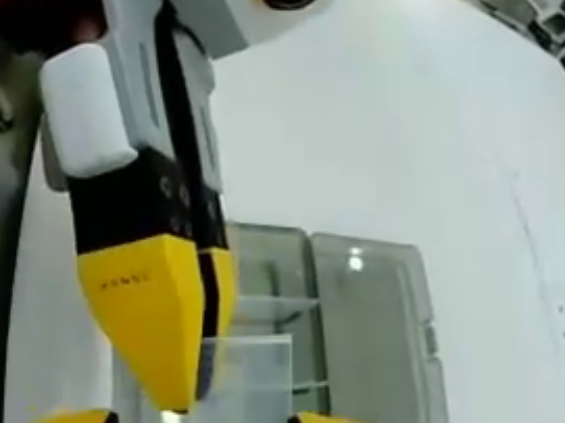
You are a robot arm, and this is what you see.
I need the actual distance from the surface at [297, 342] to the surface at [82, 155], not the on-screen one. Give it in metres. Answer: Close to 0.232m.
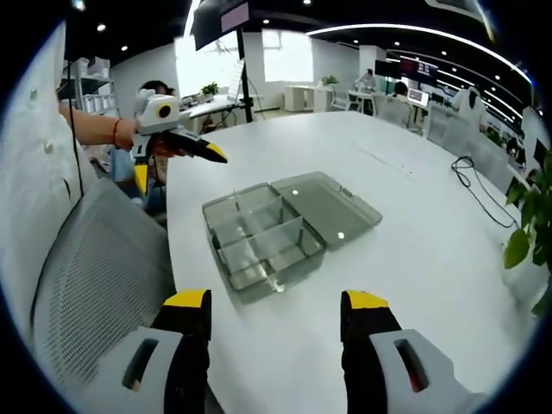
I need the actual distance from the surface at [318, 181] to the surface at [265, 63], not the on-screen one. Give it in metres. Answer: Close to 5.274m.
